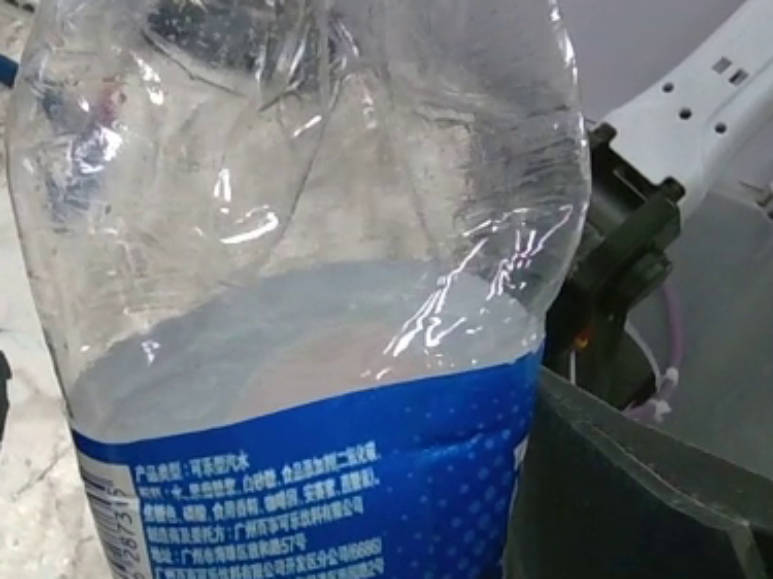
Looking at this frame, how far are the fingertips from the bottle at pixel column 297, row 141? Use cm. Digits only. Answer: 6.6
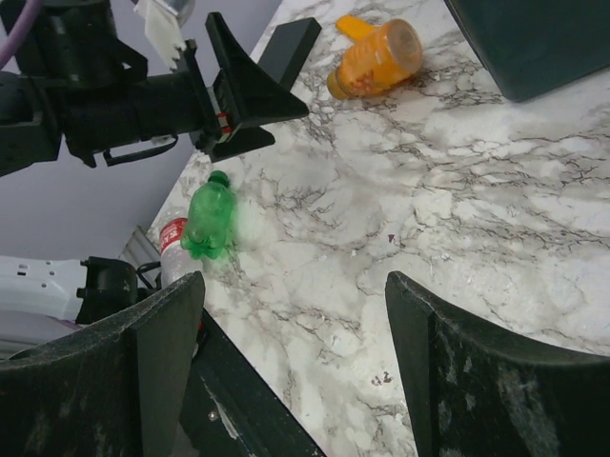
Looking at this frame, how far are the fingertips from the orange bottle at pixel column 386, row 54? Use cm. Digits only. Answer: 34.0
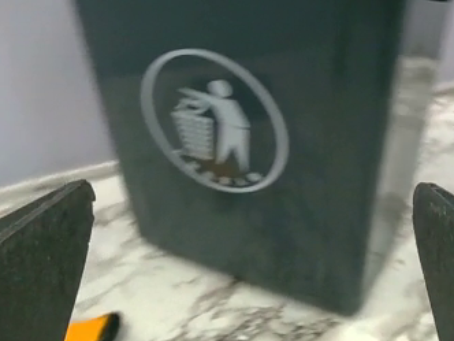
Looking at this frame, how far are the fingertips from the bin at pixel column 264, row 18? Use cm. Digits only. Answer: 22.6
